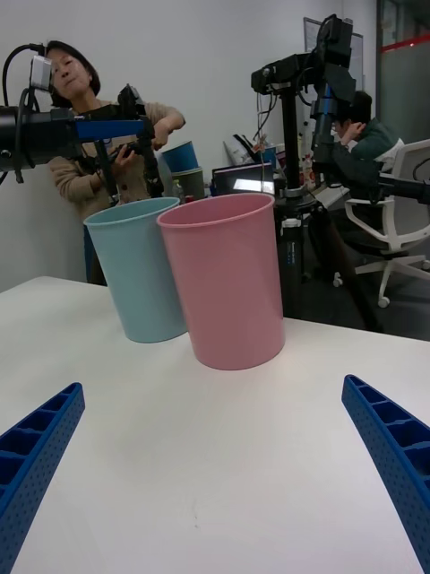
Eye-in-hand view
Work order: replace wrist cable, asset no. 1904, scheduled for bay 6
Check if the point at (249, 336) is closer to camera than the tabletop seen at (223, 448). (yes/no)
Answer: no
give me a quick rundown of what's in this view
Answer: Two bins, one light blue and one pink, stand next to each other on a white table, with blue gripper fingers at the left and right edges. Behind them are black robot arms, a person standing on the left, and another person seated near a white chair on the right.
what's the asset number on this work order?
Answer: 1904
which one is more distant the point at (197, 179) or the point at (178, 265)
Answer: the point at (197, 179)
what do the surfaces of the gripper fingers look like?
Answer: They're blue with a ribbed structure that has hollow openings along it.
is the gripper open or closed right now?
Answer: Open
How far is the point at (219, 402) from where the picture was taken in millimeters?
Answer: 443 mm
